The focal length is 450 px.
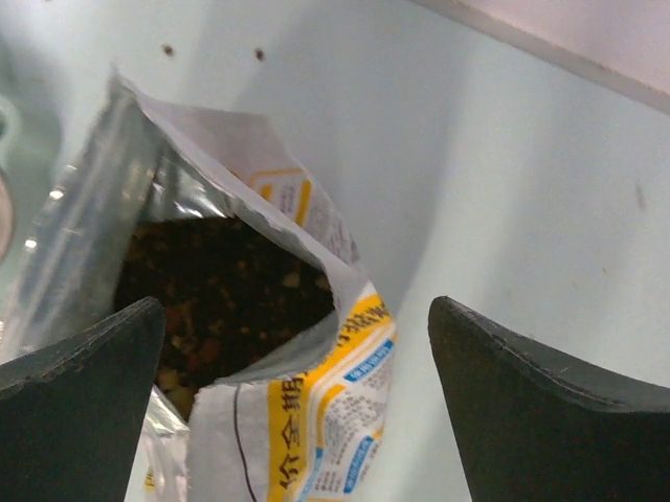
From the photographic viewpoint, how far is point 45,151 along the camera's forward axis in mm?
404

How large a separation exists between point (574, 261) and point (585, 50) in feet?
0.746

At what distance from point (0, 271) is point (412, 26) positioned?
46.1cm

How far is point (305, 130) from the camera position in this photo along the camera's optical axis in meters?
0.452

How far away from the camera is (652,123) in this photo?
1.674 feet

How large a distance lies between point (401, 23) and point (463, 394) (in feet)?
1.479

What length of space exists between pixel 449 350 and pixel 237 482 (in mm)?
117

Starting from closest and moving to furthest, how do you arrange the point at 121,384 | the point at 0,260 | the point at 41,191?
1. the point at 121,384
2. the point at 0,260
3. the point at 41,191

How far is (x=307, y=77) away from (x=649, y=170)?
0.376m

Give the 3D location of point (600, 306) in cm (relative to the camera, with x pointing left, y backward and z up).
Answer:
(-27.2, -48.6, -5.8)

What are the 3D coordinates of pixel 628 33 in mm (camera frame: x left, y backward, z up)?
(-289, -469, 215)

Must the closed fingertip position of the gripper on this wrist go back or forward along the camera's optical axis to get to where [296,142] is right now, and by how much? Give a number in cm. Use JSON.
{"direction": "forward", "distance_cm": 30.2}

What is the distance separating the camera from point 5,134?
1.191ft

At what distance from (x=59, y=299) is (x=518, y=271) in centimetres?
42.9

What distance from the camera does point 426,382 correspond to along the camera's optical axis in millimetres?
452

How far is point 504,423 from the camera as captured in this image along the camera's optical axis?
98 millimetres

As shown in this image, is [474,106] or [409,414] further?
[474,106]

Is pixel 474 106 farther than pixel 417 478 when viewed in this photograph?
Yes

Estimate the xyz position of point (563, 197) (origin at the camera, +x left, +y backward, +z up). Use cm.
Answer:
(-23.6, -48.8, 5.6)

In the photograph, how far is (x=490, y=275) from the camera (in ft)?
1.543

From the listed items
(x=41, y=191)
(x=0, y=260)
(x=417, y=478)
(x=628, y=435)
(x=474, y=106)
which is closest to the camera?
(x=628, y=435)

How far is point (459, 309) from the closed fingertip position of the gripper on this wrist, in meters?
0.052

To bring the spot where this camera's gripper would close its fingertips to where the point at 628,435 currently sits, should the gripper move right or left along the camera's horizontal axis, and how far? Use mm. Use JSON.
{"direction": "right", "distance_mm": 52}

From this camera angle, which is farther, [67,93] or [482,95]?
[482,95]

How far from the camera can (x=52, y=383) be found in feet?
0.258

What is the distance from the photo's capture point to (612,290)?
48.9cm

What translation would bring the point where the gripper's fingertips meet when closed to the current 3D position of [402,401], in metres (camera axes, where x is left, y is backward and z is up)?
(-0.079, -0.299, -0.129)
